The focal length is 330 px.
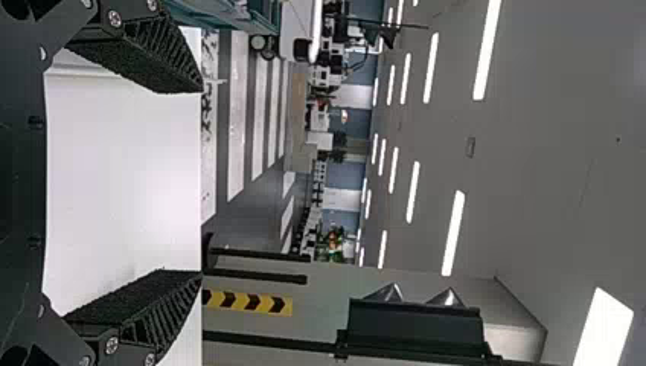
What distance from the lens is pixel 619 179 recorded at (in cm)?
192.4

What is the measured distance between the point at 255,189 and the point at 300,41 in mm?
1959

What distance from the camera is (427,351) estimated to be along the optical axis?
170.4 centimetres

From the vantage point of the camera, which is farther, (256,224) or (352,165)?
(352,165)

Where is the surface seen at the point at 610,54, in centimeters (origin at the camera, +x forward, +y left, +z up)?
(208.4, -182.5, 81.0)

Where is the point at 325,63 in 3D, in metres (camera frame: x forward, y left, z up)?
(8.997, -0.059, 3.220)

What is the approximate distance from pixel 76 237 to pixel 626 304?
249.8 cm

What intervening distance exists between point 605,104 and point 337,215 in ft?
32.232

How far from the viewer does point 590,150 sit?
2166mm

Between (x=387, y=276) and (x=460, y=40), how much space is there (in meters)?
3.722

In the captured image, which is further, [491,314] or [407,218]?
[407,218]

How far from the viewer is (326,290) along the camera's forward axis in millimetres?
2723

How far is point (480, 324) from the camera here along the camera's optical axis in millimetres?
1733

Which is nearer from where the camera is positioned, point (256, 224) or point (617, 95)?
point (617, 95)

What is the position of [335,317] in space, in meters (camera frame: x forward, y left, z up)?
(2.454, -0.095, -1.017)

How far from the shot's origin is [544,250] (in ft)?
8.296

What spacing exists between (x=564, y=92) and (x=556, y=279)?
139.5 cm

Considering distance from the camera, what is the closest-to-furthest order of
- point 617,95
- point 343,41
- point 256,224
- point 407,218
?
point 617,95, point 256,224, point 407,218, point 343,41

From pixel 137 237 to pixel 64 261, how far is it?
12.8 cm

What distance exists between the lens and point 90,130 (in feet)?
1.174

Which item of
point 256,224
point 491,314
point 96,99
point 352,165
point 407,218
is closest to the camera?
point 96,99

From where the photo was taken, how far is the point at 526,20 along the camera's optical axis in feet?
10.206

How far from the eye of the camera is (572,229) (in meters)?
2.264
